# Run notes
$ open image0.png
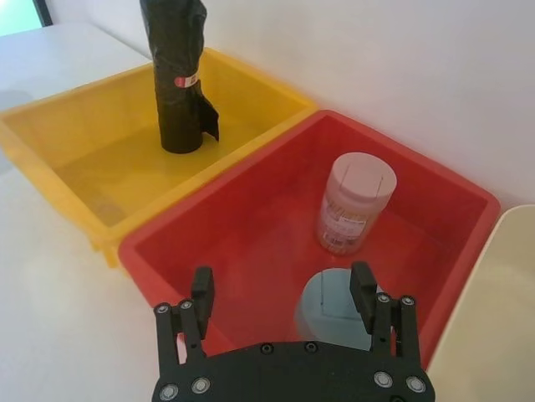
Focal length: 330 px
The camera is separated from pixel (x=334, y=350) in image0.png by 112 millimeters.
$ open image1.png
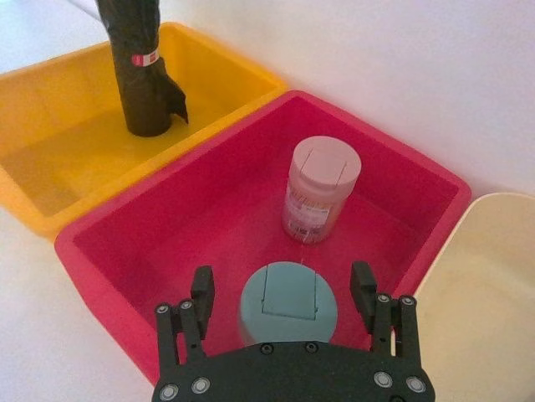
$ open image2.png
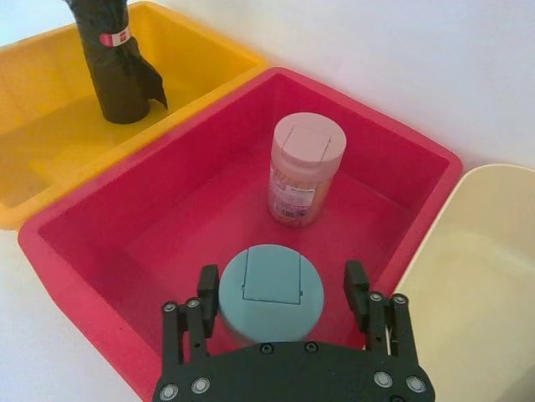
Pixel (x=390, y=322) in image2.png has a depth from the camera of 137 millimeters.
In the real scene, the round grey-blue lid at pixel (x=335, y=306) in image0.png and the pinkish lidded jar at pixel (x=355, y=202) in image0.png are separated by 92 millimeters, point to point.
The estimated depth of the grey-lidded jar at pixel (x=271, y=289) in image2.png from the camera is 152 millimeters.
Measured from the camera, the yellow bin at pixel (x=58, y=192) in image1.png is 296 millimeters away.
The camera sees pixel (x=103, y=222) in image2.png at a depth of 215 millimeters.
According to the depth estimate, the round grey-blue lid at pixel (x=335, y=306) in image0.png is 174 millimeters from the camera.
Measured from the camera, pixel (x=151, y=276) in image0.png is 191 millimeters away.
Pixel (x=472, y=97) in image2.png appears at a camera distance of 239 millimeters.
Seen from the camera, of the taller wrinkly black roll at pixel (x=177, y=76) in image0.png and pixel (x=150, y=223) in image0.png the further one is the taller wrinkly black roll at pixel (x=177, y=76) in image0.png.
